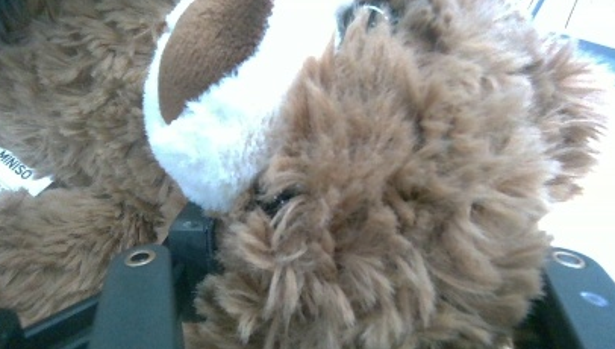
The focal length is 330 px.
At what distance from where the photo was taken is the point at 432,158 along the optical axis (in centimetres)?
6.5

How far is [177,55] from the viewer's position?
7.2cm

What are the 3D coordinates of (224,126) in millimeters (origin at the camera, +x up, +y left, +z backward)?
(10, 18, -71)

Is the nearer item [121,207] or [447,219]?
[447,219]

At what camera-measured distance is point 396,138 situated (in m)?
0.07

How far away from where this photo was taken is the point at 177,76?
0.07 metres

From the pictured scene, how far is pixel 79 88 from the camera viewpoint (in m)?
0.13

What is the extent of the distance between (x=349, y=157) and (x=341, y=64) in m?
0.02

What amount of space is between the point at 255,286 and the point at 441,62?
0.198 ft

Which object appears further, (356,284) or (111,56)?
(111,56)

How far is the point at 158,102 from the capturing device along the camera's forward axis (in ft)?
0.24

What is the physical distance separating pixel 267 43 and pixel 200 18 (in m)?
0.02

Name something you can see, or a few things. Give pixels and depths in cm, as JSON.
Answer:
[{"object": "white snout", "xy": [209, 123], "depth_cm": 7.1}]

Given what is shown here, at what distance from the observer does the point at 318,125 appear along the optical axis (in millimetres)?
67

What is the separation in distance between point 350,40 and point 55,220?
117 mm

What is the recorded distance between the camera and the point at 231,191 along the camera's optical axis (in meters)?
0.07

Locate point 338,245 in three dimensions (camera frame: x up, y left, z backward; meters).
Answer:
(-0.014, -0.006, -0.065)
